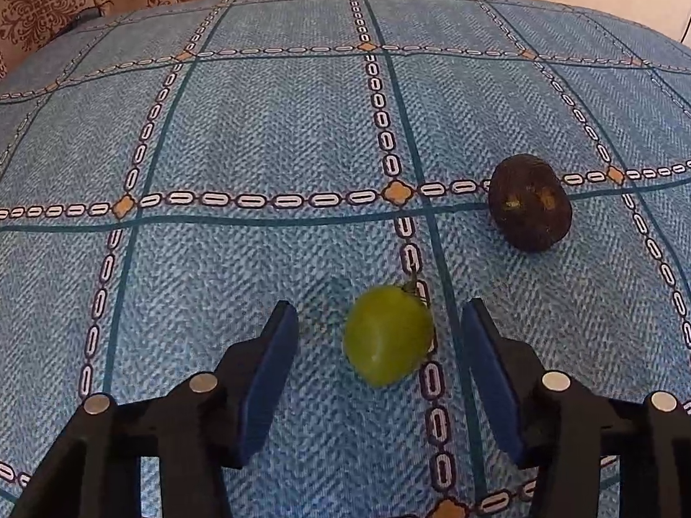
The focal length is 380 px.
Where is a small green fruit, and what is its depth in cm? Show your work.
Pixel: (388, 328)
Edges: (353, 366), (420, 299)
Span in pixels = √((420 − 353)² + (366 − 299)²) = 95 px
Physical span ≈ 2.9 cm
Distance = focal length × physical span ÷ span in pixels = 380 × 2.9 ÷ 95 = 11.6 cm
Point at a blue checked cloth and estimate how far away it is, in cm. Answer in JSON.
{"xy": [174, 172], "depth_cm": 16.0}
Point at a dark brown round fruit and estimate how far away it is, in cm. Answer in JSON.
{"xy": [530, 202], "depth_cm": 14.3}
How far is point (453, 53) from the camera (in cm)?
25.4
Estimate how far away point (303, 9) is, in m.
0.293
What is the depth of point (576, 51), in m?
0.281
